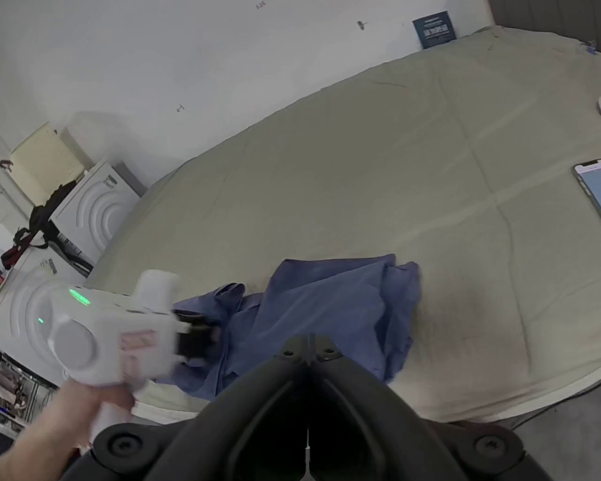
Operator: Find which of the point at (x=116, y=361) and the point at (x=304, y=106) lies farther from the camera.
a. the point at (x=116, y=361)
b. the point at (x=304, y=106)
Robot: b
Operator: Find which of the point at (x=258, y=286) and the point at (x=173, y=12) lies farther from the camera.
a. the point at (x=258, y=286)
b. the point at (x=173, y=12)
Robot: b
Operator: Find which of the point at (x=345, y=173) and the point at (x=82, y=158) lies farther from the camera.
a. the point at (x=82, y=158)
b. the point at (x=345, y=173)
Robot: a
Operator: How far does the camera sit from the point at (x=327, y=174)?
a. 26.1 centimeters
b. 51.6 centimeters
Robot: b
